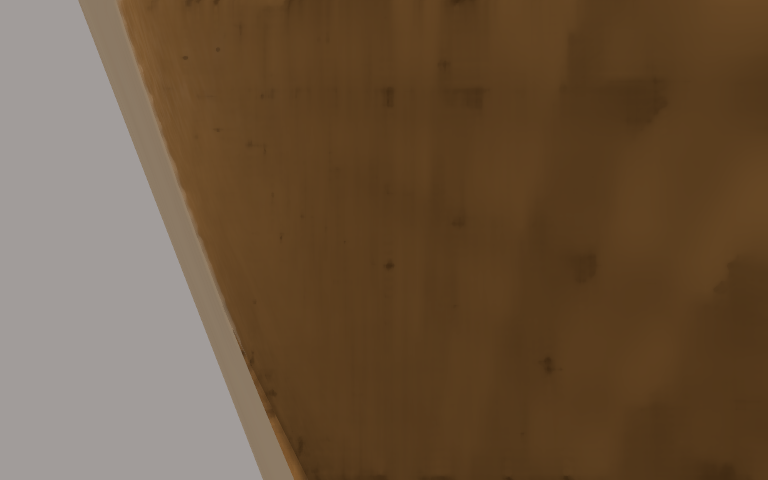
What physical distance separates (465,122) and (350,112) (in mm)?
79

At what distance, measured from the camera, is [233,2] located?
9.78 inches

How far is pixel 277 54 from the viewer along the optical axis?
0.705 feet

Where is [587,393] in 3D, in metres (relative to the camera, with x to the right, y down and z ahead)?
(0.075, 0.056, 0.107)

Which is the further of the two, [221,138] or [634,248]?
[221,138]

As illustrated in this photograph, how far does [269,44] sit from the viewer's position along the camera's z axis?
22.0 cm

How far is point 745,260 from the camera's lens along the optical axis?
0.068 metres

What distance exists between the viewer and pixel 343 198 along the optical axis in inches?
7.99

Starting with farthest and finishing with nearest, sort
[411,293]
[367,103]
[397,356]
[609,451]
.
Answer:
[397,356]
[411,293]
[367,103]
[609,451]

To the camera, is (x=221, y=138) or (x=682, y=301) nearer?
(x=682, y=301)

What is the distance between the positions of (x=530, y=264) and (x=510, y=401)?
2.88 inches

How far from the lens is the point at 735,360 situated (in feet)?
0.243

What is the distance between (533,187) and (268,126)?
0.248m

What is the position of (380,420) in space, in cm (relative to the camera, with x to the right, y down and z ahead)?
(-0.3, 16.8, 27.3)

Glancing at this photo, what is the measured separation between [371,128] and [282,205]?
0.592 ft

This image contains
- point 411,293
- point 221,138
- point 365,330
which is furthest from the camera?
point 221,138

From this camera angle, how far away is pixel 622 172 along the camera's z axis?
80 millimetres

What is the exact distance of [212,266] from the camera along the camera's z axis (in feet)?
3.923

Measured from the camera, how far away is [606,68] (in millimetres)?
76

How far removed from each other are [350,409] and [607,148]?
0.349 meters

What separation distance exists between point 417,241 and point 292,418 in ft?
2.461

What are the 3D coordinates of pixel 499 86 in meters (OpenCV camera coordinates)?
(0.039, -0.052, 0.099)

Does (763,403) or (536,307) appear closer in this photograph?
(763,403)
